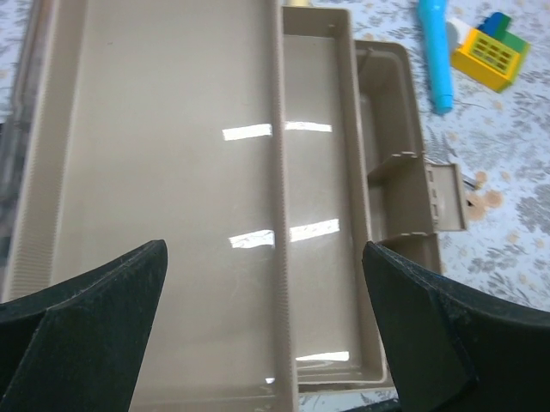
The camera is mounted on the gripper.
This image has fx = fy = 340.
> Distance between point (492, 38) and point (504, 366) please
[millimeters] Leave out the unit.
706
> Distance between point (320, 212) and point (326, 112) please
[millimeters] Leave out the unit.
114
> Distance between point (479, 294) and point (242, 145) please
[millimeters] Leave out the unit.
210
> Point (492, 38) is less than 1000 millimetres from camera, true?
Yes
> Compare the depth of point (504, 366) and point (242, 145); which is closer to the camera?
point (504, 366)
> Which of point (326, 112) and point (479, 294) is at the front, depth-wise?
point (479, 294)
